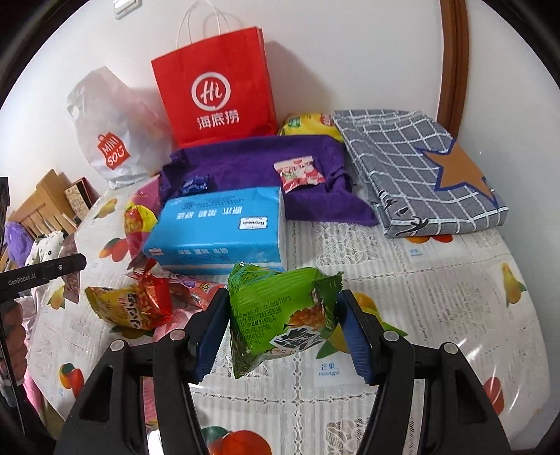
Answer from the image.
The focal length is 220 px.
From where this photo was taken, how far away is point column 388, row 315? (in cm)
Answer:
~18.2 centimetres
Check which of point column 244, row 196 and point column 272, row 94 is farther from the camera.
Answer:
Point column 272, row 94
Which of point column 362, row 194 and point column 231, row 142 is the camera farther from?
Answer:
Point column 231, row 142
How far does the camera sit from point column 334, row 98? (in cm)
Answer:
~43.0 centimetres
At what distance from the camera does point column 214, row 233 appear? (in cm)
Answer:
~19.9 centimetres
